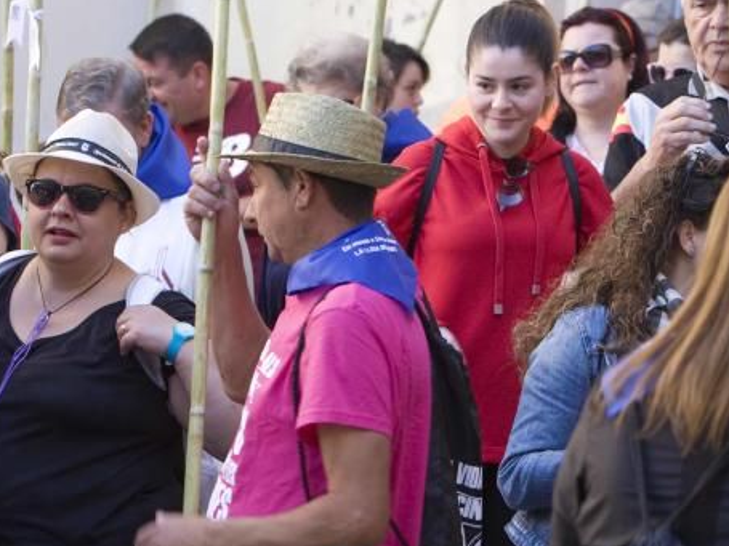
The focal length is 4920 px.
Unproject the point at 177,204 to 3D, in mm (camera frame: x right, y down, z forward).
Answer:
(-411, -151, 10789)

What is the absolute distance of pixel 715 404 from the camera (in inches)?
228

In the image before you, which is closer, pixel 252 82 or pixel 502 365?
pixel 502 365

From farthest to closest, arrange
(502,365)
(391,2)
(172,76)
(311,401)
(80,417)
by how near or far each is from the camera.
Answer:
(391,2)
(172,76)
(502,365)
(80,417)
(311,401)

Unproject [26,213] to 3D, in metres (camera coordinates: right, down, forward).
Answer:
(-0.62, -0.11, 9.00)

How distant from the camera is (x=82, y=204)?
8687mm

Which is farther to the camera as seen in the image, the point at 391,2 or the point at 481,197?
the point at 391,2

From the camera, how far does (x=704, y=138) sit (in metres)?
8.81

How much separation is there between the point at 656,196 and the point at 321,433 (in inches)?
28.6

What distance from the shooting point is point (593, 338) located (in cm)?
752

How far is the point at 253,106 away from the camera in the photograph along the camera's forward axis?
14.2 m

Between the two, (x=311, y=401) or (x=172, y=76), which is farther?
(x=172, y=76)

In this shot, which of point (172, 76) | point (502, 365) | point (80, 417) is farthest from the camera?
point (172, 76)

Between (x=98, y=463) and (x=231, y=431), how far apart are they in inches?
15.4

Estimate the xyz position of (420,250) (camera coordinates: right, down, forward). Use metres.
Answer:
(0.12, -0.05, 10.20)

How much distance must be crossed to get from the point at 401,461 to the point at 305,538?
1.33 feet

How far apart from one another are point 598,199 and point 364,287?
10.1 ft

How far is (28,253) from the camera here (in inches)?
354

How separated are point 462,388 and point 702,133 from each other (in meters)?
1.13

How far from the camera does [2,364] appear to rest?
28.3 feet

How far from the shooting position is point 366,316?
725 cm

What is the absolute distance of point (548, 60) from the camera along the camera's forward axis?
10402mm

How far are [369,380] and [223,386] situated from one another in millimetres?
1140
